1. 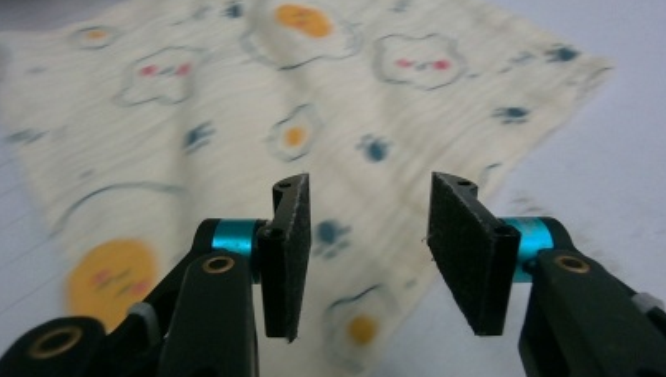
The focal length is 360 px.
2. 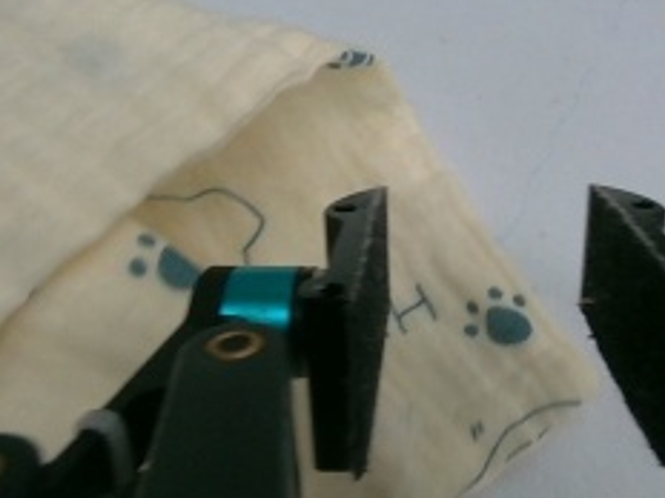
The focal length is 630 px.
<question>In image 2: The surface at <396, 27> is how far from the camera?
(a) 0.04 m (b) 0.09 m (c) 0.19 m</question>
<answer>c</answer>
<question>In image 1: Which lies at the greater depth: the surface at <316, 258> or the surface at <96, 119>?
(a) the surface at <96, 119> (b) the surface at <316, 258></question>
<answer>a</answer>
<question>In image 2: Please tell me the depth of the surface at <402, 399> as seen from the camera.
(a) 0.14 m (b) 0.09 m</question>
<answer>a</answer>
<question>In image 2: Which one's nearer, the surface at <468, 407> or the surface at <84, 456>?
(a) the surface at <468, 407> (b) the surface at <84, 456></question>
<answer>b</answer>
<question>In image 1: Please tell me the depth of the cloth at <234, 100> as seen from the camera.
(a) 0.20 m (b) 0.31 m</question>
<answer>a</answer>
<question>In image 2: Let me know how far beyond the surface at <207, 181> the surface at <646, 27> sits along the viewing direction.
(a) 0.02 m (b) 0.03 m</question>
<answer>b</answer>
